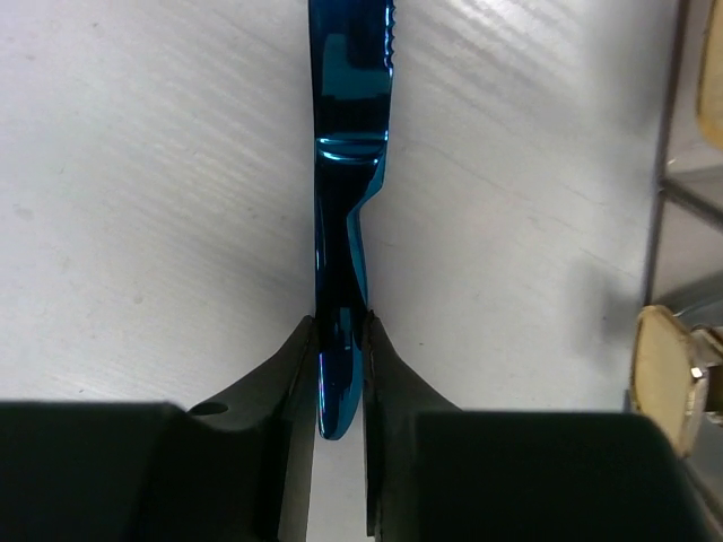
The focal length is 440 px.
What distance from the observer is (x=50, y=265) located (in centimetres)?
13.9

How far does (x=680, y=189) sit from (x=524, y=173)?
0.129 ft

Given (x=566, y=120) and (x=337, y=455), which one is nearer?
(x=566, y=120)

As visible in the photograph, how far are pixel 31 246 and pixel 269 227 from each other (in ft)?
0.248

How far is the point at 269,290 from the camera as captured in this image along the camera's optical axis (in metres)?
0.143

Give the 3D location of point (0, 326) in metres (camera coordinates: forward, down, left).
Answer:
(0.152, 0.017, 0.126)

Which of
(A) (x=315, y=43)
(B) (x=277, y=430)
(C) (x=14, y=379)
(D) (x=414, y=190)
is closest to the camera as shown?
(B) (x=277, y=430)

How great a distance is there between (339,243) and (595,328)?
92 mm

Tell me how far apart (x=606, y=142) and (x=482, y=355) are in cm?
7.7

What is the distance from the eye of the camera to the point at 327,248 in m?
0.129

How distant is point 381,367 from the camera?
9.9 centimetres

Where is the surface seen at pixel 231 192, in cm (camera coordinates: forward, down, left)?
(12.6, -2.4, 3.7)

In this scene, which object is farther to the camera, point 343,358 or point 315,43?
point 343,358

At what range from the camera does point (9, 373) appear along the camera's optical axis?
163 millimetres

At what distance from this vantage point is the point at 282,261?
0.450ft

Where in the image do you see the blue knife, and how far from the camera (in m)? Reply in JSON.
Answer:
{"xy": [345, 215], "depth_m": 0.123}

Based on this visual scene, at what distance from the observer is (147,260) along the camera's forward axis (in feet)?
0.452

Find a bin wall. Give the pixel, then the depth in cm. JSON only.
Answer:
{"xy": [669, 168], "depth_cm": 11.9}

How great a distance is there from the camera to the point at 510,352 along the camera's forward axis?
0.154 meters
